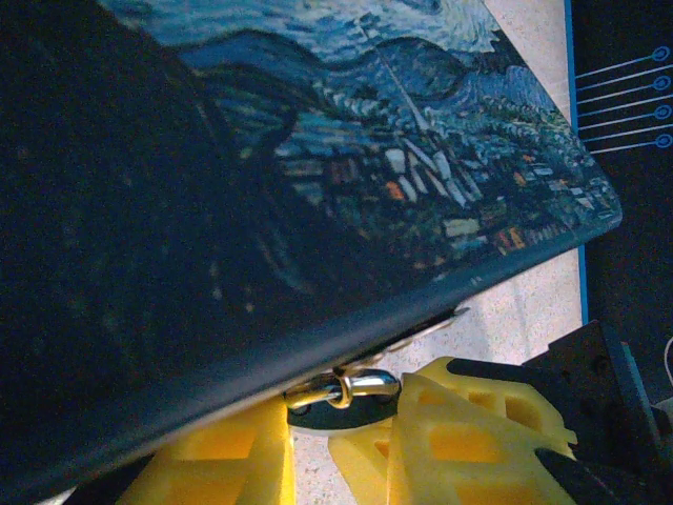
1. Estimate the camera's range to the tiny silvery metal padlock located at (342, 391). Tell me briefly.
8.3 cm, roughly.
2. How far is the spot at (623, 385) located from the tiny silvery metal padlock located at (342, 391)? Tell me briefly.
It's about 10.4 cm.
3. The spot at (554, 461) is how far from the camera? Tell me briefly.
Close to 5.9 cm.
4. What's nearer the camera in this picture, the spot at (623, 385) or the spot at (503, 74)? Tell me briefly.
Should be the spot at (503, 74).
